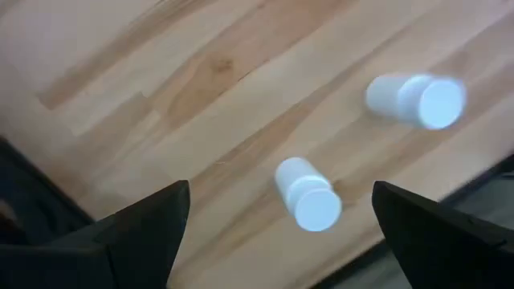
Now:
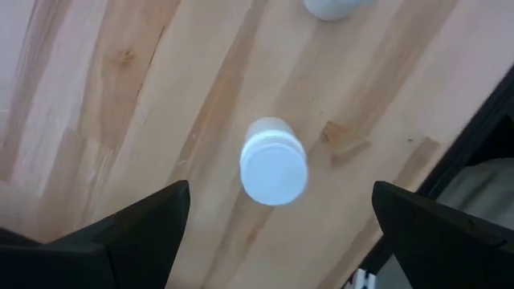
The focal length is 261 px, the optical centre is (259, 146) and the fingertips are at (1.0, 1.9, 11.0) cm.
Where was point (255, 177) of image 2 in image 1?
[306, 210]
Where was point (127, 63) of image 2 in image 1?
[223, 69]
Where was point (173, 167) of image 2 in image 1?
[211, 162]
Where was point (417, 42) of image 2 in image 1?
[413, 153]
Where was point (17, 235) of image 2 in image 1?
[29, 163]
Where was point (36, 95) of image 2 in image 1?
[135, 52]
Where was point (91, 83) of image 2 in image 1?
[184, 69]
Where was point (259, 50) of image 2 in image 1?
[319, 112]
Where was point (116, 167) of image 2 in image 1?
[164, 141]
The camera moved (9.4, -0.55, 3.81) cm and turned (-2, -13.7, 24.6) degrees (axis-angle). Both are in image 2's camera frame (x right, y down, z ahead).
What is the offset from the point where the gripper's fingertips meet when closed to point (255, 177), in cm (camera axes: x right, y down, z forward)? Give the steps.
Same point in image 1: (306, 210)
Lens distortion: small
Corrected for the turn = (306, 210) rotated by (2, 13.7, -24.6) degrees = (395, 165)
Disparity in x = 395 − 255 = 140 px
Pixels from centre = 395 − 259 = 136 px
Depth = (focal length × move right − pixels from centre × move ahead) / disparity = (261 × 9.4 − 136 × 3.81) / 140 = (2453.4 − 518.16) / 140 = 1935.24 / 140 = 13.8 cm
Right of the camera = (x − centre x) × depth / focal length = (255 − 259) × 13.8 / 261 = -0.2 cm
Down from the camera = (y − centre y) × depth / focal length = (177 − 146) × 13.8 / 261 = 1.6 cm
Offset = (right, down, depth) − fingertips = (-0.2, 1.6, 13.8) − (1.0, 1.9, 11.0) = (-1.2, -0.3, 2.8) cm
Would closing now pinch that exact spot? no
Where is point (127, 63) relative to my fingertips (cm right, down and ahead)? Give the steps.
Same point in image 1: (223, 69)
Lens distortion: small
Corrected for the turn = (223, 69) rotated by (2, 13.7, -24.6) degrees = (253, 70)
Disparity in x = 253 − 127 = 126 px
Pixels from centre = 253 − 259 = -6 px
Depth = (focal length × move right − pixels from centre × move ahead) / disparity = (261 × 9.4 − (-6) × 3.81) / 126 = (2453.4 − (-22.86)) / 126 = 2476.26 / 126 = 19.7 cm
Right of the camera ≈ -10.1 cm
Down from the camera ≈ -6.4 cm
Offset = (right, down, depth) − fingertips = (-10.1, -6.4, 19.7) − (1.0, 1.9, 11.0) = (-11.1, -8.3, 8.7) cm
Would closing now pinch that exact spot? no
